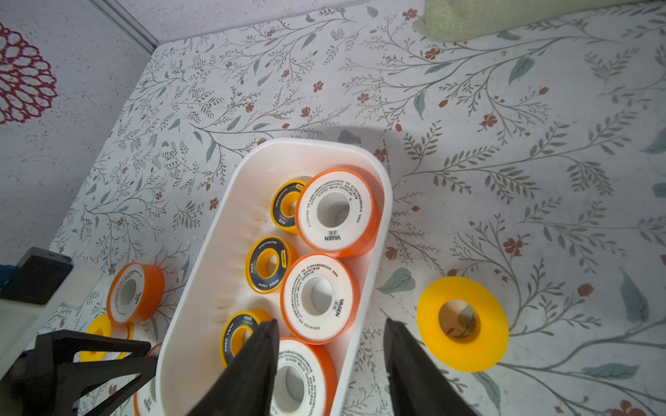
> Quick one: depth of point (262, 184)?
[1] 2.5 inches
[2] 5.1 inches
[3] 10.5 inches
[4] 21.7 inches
3
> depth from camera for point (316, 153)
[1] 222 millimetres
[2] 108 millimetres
1
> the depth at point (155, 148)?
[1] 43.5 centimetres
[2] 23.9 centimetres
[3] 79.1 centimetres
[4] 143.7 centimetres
1
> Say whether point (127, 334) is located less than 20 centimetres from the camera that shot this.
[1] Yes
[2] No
2
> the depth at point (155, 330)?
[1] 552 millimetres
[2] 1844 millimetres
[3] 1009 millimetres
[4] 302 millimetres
4
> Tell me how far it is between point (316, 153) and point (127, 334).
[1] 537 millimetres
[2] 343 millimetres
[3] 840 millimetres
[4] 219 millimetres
2
